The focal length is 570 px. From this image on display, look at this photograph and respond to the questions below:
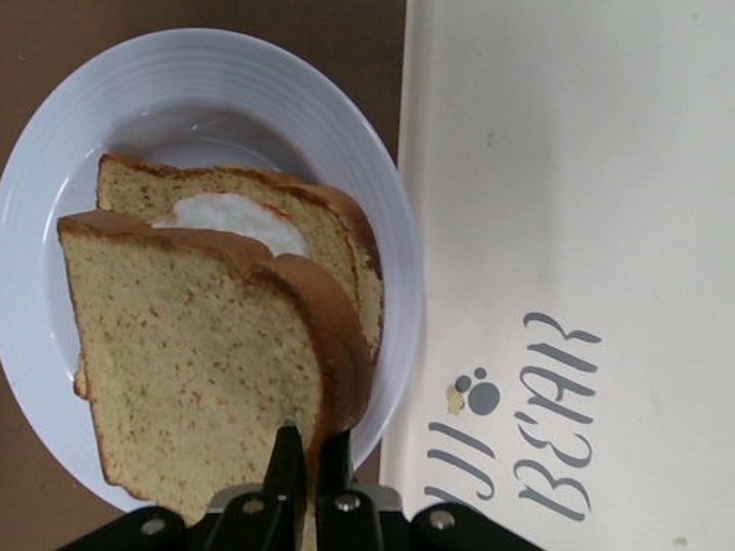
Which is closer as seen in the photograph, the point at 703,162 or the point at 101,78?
the point at 703,162

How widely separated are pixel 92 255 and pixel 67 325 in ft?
0.334

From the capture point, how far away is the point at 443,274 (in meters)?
0.245

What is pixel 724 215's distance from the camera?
212 millimetres

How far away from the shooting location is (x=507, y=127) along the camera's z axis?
0.232m

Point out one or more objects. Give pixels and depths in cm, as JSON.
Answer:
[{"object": "egg-topped slice", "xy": [247, 212], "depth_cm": 21.9}]

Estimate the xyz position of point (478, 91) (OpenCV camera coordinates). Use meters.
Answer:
(0.046, -0.077, 0.234)

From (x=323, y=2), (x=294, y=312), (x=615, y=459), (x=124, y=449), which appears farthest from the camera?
(x=323, y=2)

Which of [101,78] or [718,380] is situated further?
[101,78]

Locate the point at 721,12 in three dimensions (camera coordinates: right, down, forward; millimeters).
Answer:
(131, -97, 207)

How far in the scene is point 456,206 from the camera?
0.790 ft

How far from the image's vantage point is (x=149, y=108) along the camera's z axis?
251 mm

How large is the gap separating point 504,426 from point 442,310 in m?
0.055

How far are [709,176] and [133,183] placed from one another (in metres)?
0.236

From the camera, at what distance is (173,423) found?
0.186m

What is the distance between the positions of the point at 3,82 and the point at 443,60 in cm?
25.1

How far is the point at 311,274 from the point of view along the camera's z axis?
15.8 cm

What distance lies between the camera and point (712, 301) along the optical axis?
0.216 meters
